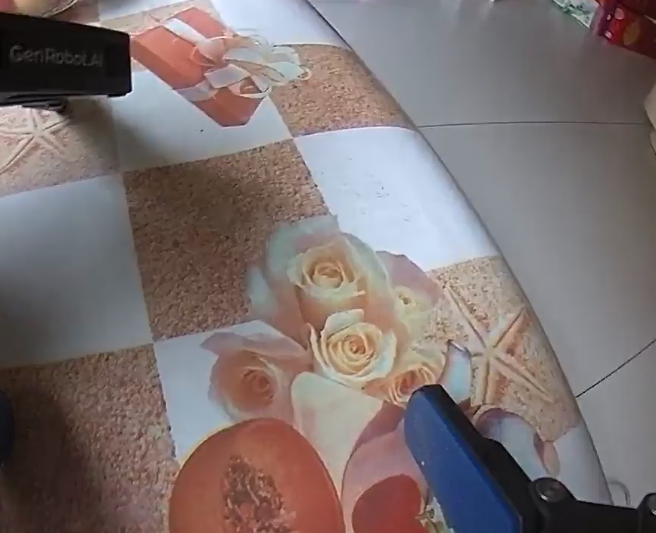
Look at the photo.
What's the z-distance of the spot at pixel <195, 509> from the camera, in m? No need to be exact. 0.10 m.
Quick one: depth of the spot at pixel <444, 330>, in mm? 135 mm.
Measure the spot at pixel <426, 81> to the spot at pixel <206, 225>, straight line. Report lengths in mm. 1334 mm.
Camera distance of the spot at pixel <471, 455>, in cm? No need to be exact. 8 cm.
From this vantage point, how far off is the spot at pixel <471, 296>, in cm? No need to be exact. 14 cm.
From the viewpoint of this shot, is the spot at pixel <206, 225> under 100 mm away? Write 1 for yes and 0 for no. 0
